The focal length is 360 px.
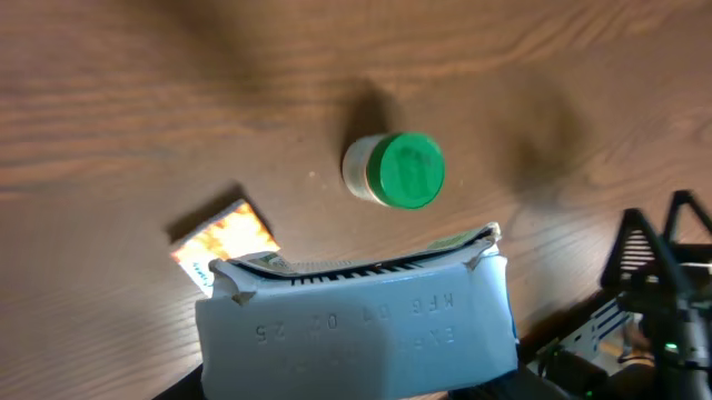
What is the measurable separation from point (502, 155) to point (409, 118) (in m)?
0.158

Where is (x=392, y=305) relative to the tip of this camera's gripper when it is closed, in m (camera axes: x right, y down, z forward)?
(0.006, -0.017, -0.037)

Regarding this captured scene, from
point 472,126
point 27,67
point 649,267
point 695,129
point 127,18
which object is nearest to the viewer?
point 27,67

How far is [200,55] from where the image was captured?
32.1 cm

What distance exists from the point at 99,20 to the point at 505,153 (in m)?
0.469

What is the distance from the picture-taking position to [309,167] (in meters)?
0.375

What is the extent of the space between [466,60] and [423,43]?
6.9 centimetres

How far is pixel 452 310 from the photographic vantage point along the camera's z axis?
0.061m

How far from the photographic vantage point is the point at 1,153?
0.877 ft

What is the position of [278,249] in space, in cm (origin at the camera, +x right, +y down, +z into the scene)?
(-8.1, 5.0, 36.7)

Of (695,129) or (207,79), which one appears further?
(695,129)

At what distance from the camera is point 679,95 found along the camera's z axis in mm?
691

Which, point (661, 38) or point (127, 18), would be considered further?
point (661, 38)

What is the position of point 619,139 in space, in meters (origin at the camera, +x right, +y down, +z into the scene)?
(0.447, -0.105, 0.614)

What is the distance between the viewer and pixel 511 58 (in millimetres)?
491

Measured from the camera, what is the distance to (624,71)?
607mm

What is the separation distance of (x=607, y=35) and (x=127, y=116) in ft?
2.264

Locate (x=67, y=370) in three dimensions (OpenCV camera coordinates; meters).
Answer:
(-0.240, 0.141, 0.295)

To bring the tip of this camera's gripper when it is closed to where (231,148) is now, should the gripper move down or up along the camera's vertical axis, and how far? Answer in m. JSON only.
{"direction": "up", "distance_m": 0.083}

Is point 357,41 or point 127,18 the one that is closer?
point 127,18

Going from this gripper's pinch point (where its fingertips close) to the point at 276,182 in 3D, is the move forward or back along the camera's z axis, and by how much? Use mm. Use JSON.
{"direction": "forward", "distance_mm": 265}

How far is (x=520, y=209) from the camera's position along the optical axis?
518 mm

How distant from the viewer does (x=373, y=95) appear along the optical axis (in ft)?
1.315

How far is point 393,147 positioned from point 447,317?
26.5 centimetres

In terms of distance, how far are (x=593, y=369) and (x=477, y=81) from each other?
1.263 feet

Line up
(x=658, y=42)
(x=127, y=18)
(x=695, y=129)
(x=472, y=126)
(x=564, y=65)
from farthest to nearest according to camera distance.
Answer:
(x=695, y=129) > (x=658, y=42) > (x=564, y=65) > (x=472, y=126) > (x=127, y=18)

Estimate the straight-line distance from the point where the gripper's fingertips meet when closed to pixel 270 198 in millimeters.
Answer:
280
